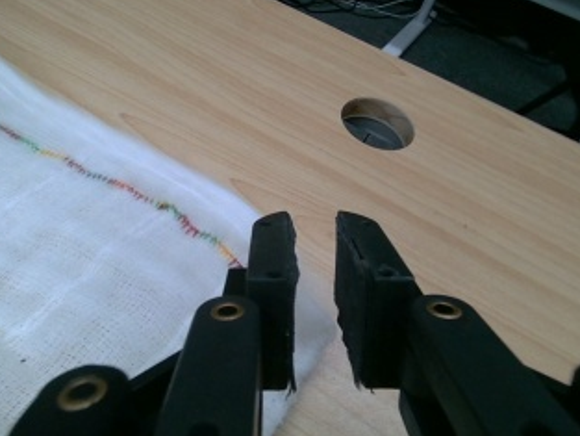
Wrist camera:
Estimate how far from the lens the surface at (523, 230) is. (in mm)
235 millimeters

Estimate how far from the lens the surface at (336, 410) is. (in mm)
158 millimeters

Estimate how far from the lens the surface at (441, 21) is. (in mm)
1850 millimeters

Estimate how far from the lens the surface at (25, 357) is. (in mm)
145 millimeters

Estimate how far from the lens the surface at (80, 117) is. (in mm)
217 millimeters

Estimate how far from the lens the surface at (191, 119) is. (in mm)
233 millimeters

